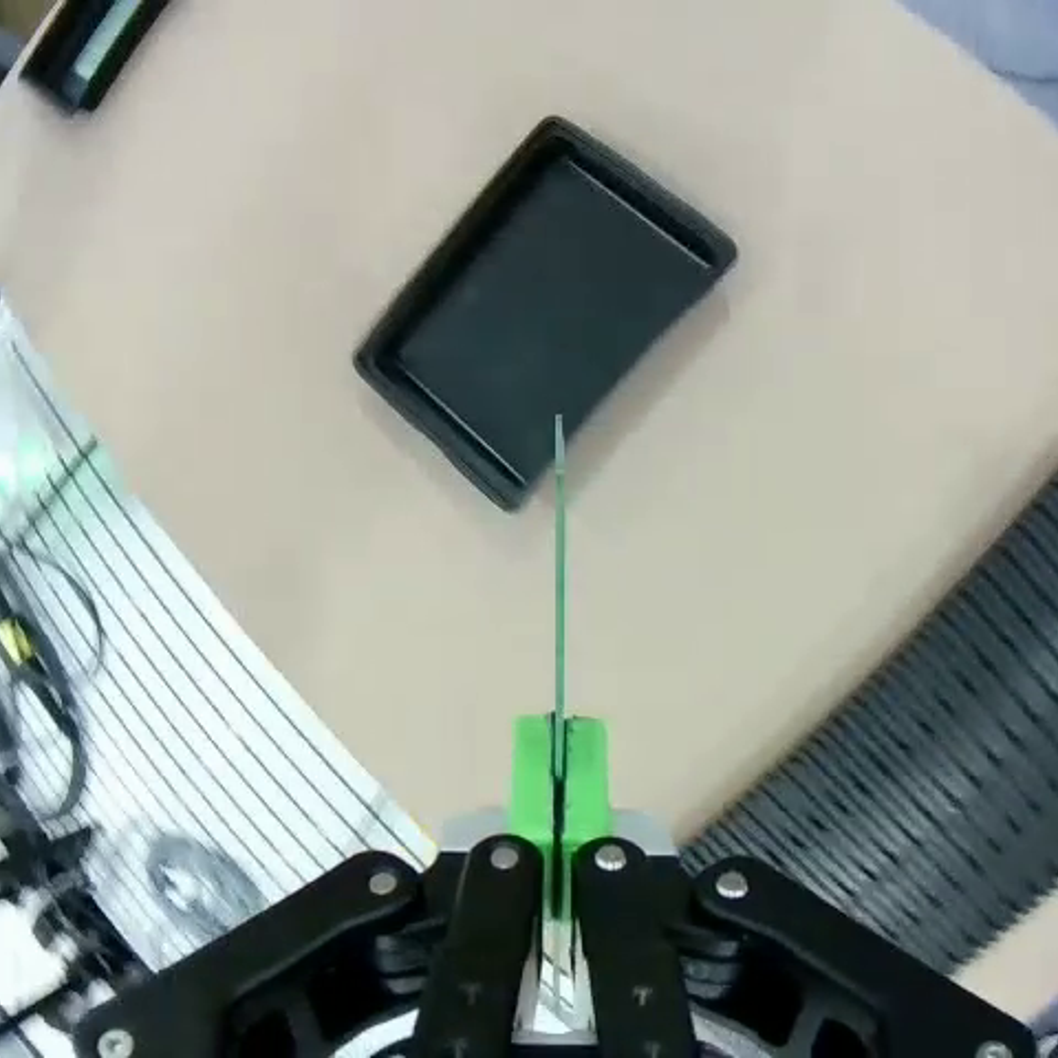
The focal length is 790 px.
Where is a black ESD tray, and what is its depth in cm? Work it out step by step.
Location: (574, 263)
Edge pixels: (426, 432), (648, 179)
Apparent span = √((648 - 426)² + (432 - 179)²) = 337 px
Physical span ≈ 19.0 cm
Depth = focal length · physical span / apparent span = 790 · 19.0 / 337 = 44.5 cm
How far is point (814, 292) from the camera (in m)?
0.406
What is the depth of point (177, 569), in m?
0.695
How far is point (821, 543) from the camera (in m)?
0.416
